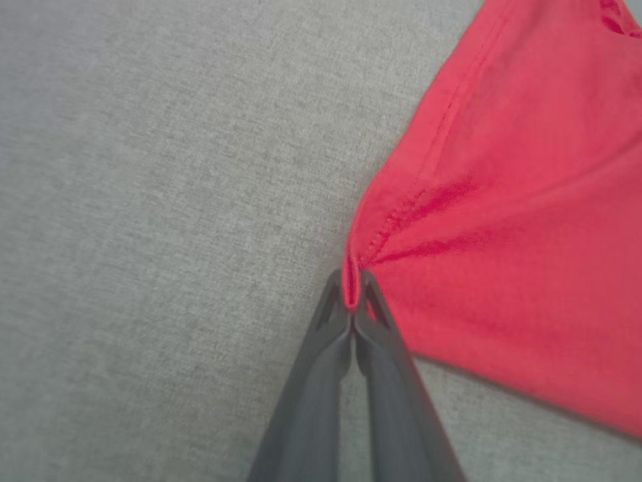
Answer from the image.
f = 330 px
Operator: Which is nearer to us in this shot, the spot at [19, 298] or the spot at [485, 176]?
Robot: the spot at [19, 298]
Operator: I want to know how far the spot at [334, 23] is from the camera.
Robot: 16.0 centimetres
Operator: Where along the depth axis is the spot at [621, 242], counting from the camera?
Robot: 12.0 centimetres
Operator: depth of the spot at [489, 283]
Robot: 10.9 centimetres
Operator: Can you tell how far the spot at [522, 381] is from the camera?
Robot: 10.2 centimetres
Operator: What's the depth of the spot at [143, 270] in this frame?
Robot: 10.4 centimetres
